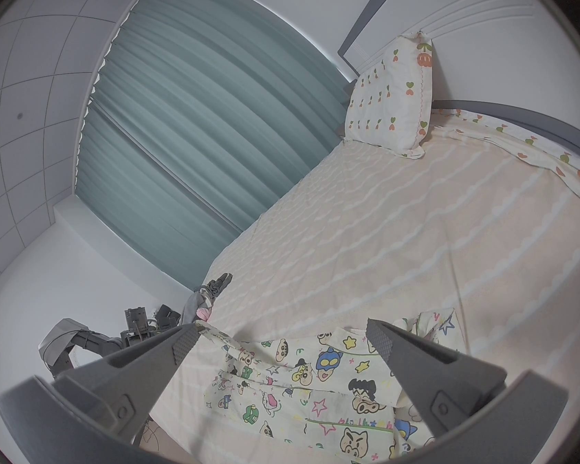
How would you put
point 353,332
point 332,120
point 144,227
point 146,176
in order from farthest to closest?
point 144,227
point 146,176
point 332,120
point 353,332

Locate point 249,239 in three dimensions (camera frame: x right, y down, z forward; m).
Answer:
(-0.278, 0.054, 1.208)

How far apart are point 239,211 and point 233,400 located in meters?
1.61

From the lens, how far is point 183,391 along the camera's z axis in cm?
48.6

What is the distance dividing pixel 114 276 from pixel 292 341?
9.588 feet

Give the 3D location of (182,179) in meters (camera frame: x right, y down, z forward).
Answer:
(-1.074, -0.543, 1.574)

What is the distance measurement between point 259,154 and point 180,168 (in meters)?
0.82

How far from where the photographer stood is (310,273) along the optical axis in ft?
1.57

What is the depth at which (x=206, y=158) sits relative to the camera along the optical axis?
1.47 m

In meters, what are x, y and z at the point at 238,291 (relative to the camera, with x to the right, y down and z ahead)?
(-0.232, 0.270, 0.760)

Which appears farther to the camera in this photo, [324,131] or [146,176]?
[146,176]

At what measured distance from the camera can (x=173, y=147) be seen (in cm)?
139.6

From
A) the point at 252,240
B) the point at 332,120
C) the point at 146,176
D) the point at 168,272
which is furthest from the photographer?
the point at 168,272

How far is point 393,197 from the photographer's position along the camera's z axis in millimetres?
419

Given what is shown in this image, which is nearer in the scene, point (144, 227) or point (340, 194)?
point (340, 194)

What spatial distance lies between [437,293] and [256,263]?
0.72m

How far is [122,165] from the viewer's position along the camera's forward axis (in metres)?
1.46

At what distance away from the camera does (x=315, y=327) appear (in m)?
0.34

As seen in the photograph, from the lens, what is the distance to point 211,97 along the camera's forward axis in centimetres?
117.1

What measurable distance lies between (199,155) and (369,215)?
1590 millimetres

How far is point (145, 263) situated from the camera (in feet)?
7.26

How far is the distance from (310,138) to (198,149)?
99.9 cm

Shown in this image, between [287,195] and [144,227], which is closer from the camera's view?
[287,195]
